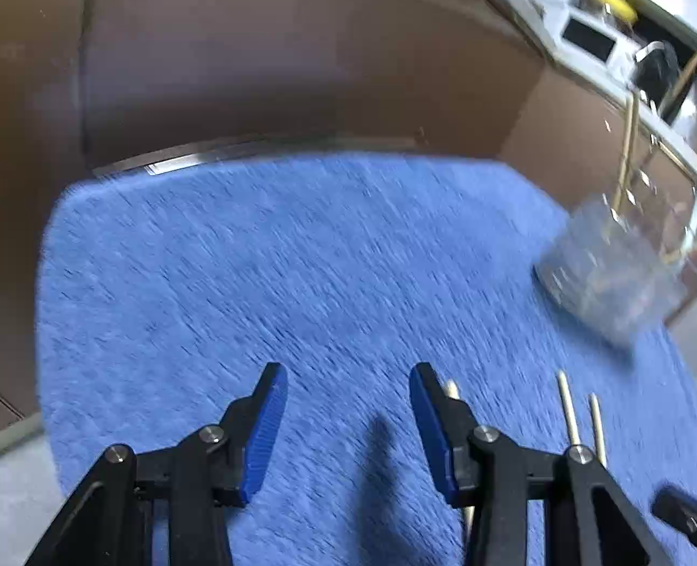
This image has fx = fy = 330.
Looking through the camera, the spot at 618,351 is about 23.0 centimetres away.
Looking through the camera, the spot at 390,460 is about 11.9 centimetres away.
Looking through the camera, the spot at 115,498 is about 4.8 centimetres away.
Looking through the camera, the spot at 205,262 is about 15.4 centimetres away.
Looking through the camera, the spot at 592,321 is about 23.8 centimetres away.
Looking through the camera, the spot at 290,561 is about 8.1 centimetres away.
